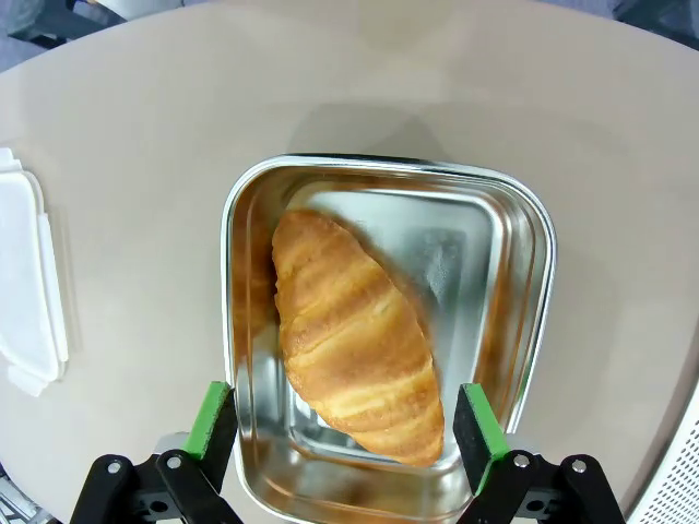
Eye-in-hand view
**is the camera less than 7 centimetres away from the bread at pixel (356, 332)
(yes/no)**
no

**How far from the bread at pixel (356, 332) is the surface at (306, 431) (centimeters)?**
approximately 10.0 centimetres

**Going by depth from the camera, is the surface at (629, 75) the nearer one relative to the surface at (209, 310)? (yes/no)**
yes

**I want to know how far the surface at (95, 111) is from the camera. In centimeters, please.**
approximately 20.8 centimetres

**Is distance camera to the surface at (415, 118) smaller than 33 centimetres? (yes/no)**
yes

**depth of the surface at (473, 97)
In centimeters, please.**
approximately 16.5 centimetres

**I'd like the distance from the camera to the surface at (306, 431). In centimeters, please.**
approximately 22.5 centimetres

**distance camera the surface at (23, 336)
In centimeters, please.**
approximately 28.6 centimetres

